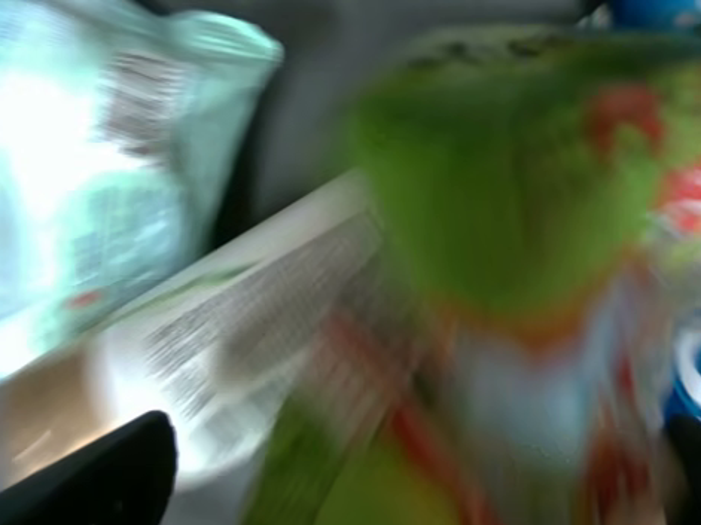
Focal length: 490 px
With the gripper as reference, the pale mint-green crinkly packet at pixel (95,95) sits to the left.
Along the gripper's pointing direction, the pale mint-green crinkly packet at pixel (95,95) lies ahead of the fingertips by 5.1 cm.
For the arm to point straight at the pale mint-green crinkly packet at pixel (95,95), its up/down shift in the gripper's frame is 5.9 cm up.
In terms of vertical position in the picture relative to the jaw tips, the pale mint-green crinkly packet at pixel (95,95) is further up.
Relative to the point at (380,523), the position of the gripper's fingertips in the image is higher.
